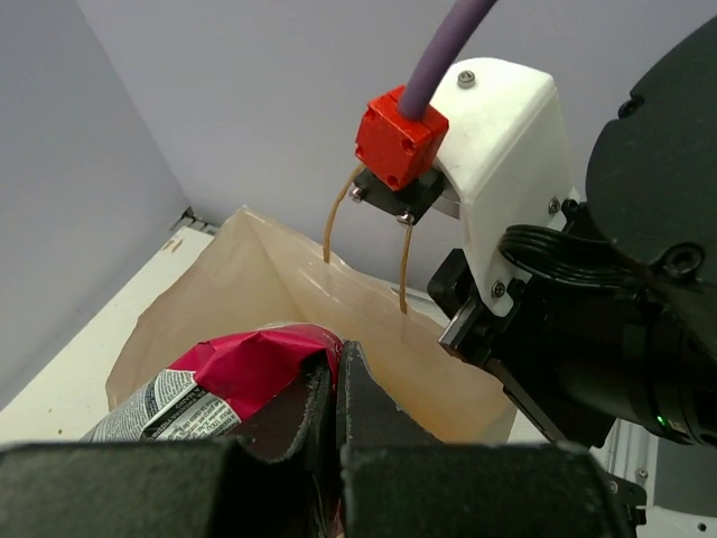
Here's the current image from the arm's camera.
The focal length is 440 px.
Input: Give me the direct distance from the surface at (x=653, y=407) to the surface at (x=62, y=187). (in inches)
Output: 29.1 in.
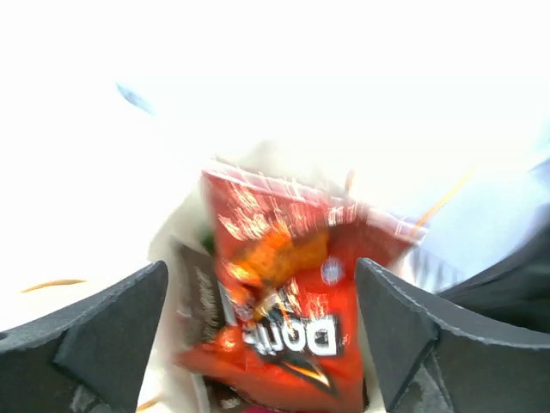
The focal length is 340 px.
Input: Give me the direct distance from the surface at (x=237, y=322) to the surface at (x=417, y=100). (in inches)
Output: 14.9 in.
